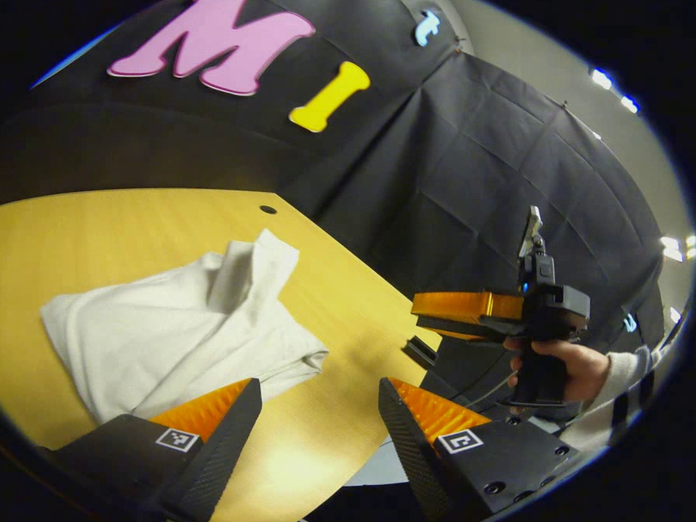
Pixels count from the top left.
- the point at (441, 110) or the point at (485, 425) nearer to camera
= point at (485, 425)
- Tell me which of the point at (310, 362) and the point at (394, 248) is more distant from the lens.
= point at (394, 248)
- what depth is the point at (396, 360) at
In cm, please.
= 45.2
